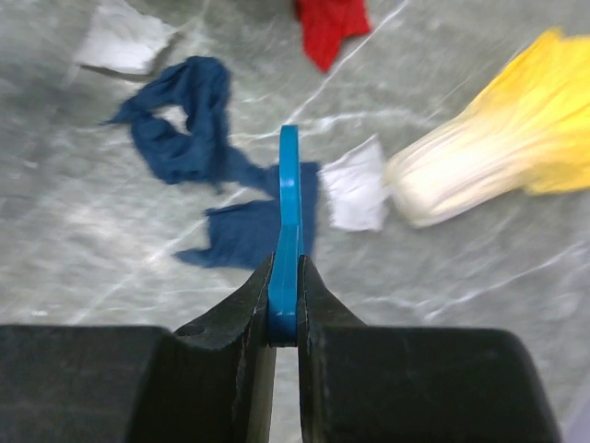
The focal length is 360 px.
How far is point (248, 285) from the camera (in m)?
0.106
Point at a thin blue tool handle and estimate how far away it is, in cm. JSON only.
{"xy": [289, 248], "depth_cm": 13.9}
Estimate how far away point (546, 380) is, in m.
0.368
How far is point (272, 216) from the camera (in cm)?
34.7
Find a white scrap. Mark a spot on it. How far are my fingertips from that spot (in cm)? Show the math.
Where the fingertips would meet: pixel (288, 264), depth ~ 14.9 cm
White scrap: pixel (353, 179), depth ~ 34.7 cm
Ahead = object depth - fingertip depth = 34.7 - 14.9 = 19.8 cm
Right of the fingertips ~ 5.5 cm
Down from the fingertips ~ -5.6 cm
Straight-line distance = sqrt(ahead**2 + right**2 + down**2) = sqrt(19.8**2 + 5.5**2 + (-5.6)**2) = 21.3 cm
